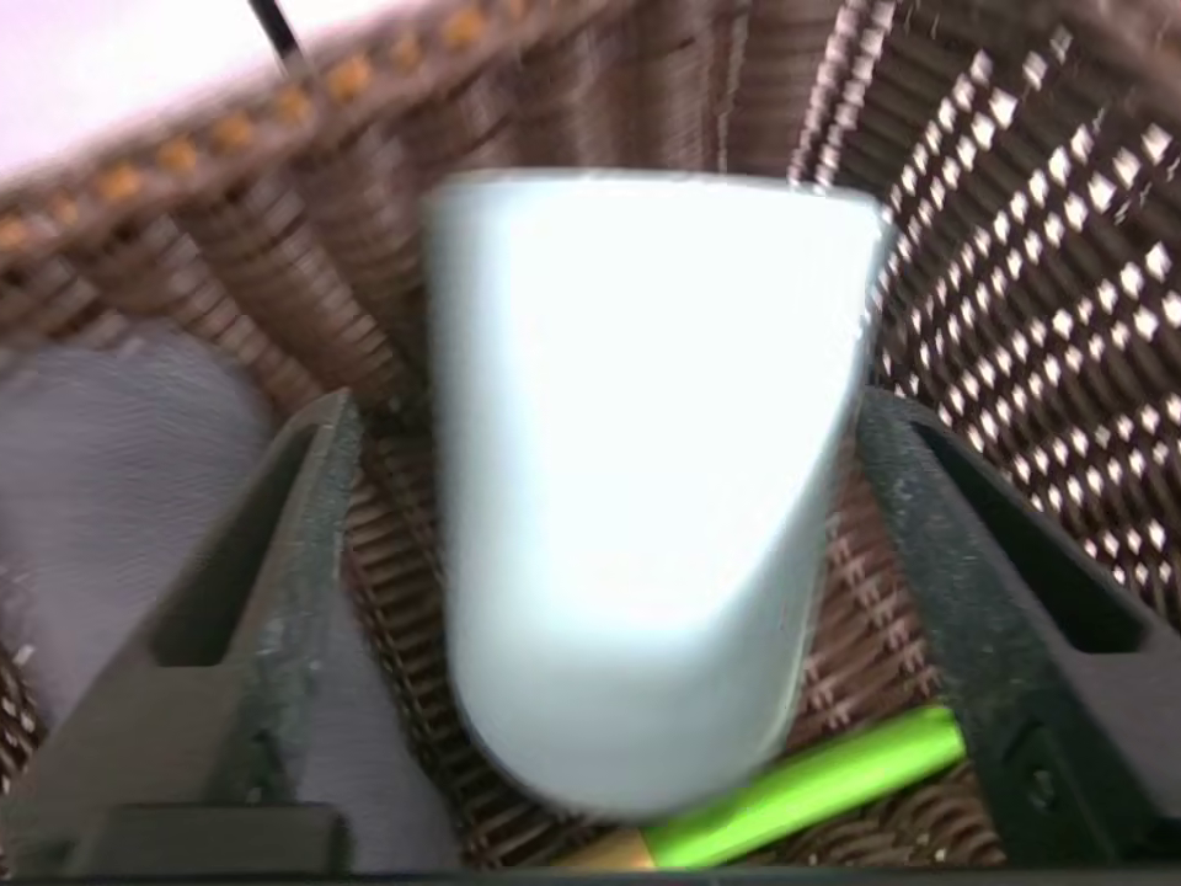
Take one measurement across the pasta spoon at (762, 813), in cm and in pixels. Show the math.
Physical size ≈ 1.3 cm
Opposite edges: (750, 784), (774, 841)
Size in pixels = √((774 - 750)² + (841 - 784)²) = 62 px
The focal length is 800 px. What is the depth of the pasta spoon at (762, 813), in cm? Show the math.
Depth = focal length · physical size / size in pixels = 800 · 1.3 / 62 = 16.8 cm
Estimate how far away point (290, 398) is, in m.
0.19
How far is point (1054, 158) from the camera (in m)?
0.14
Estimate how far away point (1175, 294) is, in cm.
13.1
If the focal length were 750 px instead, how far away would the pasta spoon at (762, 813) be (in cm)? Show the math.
Depth = focal length · physical size / size in pixels = 750 · 1.3 / 62 = 15.7 cm
